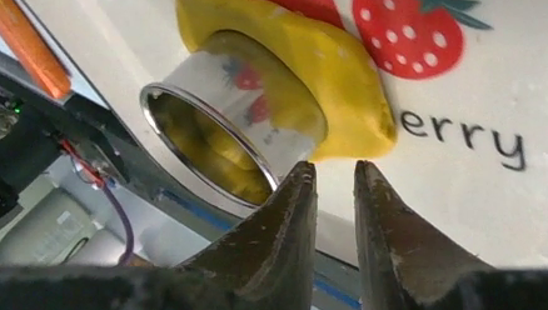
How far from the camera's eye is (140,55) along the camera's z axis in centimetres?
26.6

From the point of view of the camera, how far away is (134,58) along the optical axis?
0.893ft

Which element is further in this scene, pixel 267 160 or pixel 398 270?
pixel 267 160

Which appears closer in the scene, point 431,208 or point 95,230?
point 431,208

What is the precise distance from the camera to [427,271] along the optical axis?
0.243 ft

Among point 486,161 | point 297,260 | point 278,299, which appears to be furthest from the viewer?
point 486,161

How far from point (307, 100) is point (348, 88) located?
0.016m

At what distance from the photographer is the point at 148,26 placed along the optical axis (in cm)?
23.5

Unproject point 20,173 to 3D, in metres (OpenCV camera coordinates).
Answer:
(-0.212, 0.014, 0.485)

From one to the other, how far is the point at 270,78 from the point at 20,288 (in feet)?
0.448

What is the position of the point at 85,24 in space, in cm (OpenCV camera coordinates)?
(-9.4, -6.7, 28.0)

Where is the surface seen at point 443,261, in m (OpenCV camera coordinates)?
(0.025, 0.016, 0.078)

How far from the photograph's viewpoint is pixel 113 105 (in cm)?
35.6

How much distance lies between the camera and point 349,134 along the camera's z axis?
6.96 inches

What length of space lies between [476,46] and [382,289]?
0.077 m

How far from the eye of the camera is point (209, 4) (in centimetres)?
17.8

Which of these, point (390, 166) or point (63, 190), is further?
point (63, 190)

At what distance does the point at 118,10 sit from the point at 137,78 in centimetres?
5.5

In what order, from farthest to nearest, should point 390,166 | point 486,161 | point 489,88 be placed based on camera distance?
point 390,166, point 486,161, point 489,88

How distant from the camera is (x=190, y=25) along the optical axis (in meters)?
0.197

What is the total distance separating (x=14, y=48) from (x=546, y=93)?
0.327 meters

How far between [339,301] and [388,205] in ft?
0.932

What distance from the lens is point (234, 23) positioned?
177 mm
